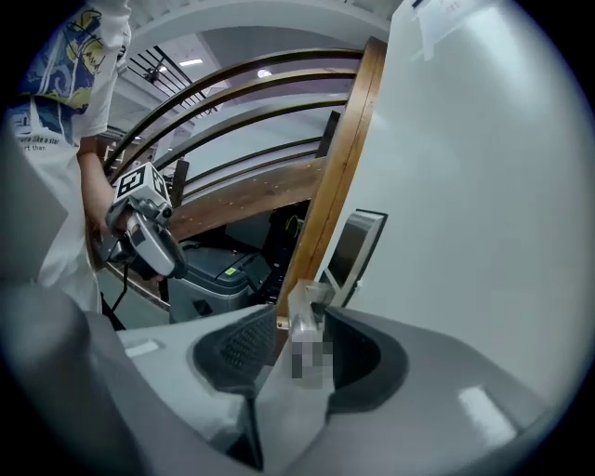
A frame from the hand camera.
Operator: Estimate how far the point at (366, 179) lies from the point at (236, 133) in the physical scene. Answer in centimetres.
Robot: approx. 222.1 centimeters
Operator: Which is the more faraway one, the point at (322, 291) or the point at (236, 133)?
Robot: the point at (236, 133)
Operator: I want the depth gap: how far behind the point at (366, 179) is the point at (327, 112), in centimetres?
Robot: approx. 145.0 centimeters
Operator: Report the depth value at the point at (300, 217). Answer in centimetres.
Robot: approx. 110.3 centimeters
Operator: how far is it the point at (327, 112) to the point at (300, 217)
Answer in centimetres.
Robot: approx. 180.1 centimeters
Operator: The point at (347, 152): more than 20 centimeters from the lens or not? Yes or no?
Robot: yes
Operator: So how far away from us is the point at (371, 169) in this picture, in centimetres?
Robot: approx. 17.8 centimeters
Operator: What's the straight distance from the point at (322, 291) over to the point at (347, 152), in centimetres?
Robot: approx. 54.8 centimeters
